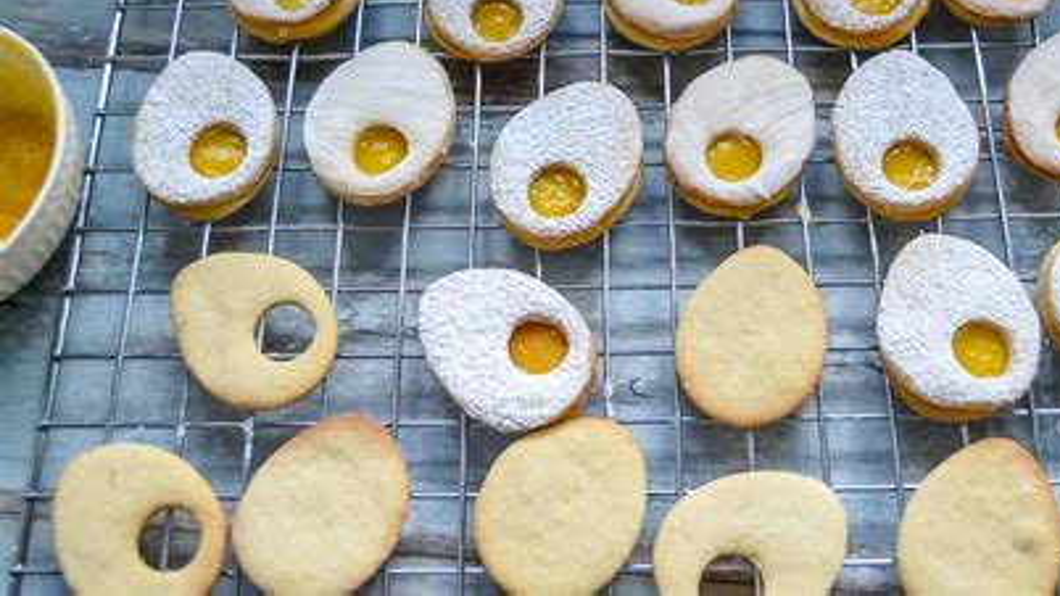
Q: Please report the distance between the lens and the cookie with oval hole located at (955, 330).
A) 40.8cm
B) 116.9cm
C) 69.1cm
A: C
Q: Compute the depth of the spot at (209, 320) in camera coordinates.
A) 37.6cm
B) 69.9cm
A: B
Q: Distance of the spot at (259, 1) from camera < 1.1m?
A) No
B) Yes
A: B
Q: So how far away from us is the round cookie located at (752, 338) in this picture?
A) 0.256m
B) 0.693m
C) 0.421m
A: B
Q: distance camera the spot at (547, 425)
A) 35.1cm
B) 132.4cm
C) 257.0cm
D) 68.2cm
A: D
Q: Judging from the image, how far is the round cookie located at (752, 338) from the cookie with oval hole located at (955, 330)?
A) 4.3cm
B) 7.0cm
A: B
